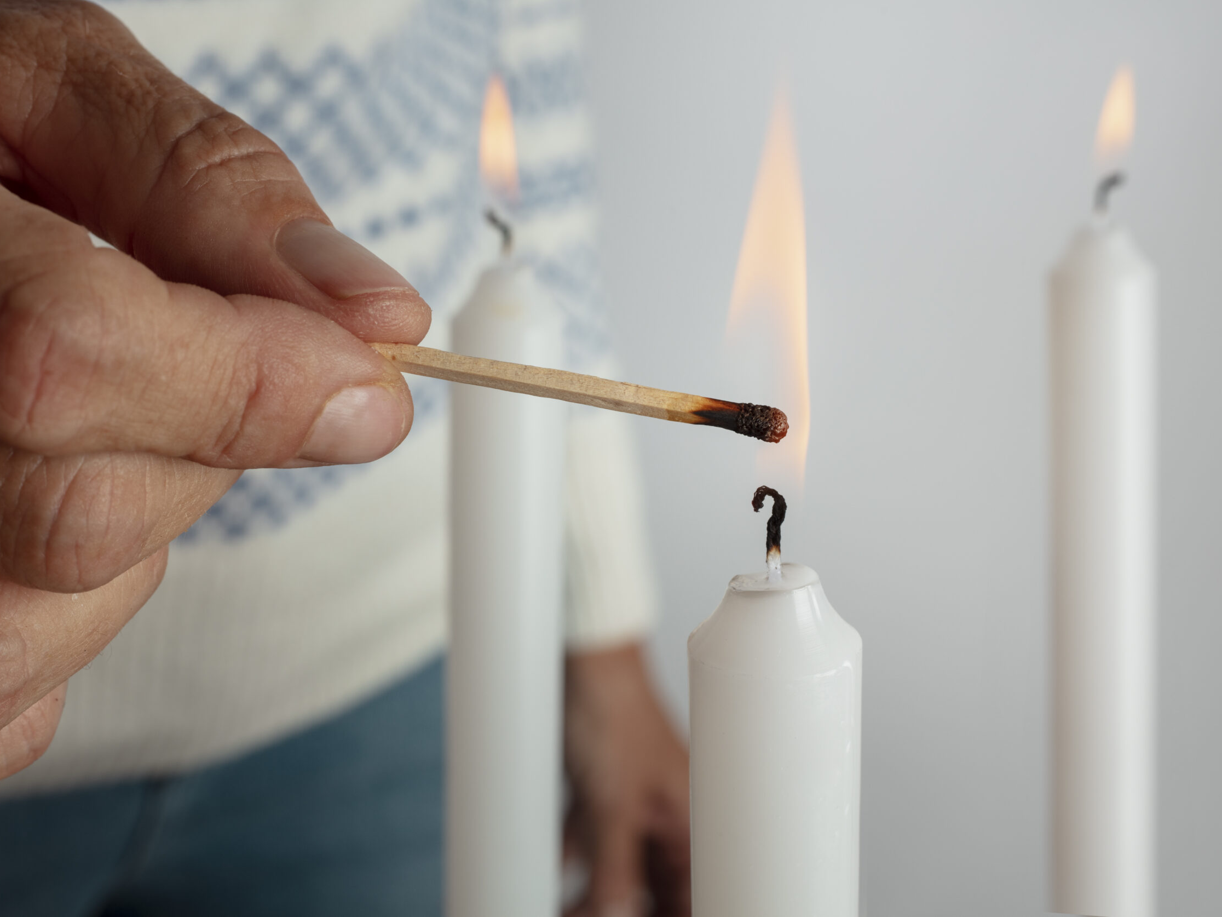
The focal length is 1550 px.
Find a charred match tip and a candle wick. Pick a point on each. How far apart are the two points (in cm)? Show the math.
Charred match tip: at (747, 419), depth ≈ 16.9 cm
Candle wick: at (772, 526), depth ≈ 16.5 cm
Gap in the image plane ≈ 1.2 cm
Depth gap = 16.9 - 16.5 = 0.4 cm
Distance = sqrt(gap in the image plane^2 + depth gap^2) = sqrt(1.2^2 + 0.4^2) = 1.3 cm
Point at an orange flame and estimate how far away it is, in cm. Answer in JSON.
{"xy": [777, 298], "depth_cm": 19.7}
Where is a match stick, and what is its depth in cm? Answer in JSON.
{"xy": [589, 390], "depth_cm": 16.9}
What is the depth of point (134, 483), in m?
0.19
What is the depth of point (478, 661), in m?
0.22
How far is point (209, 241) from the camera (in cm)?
20.7
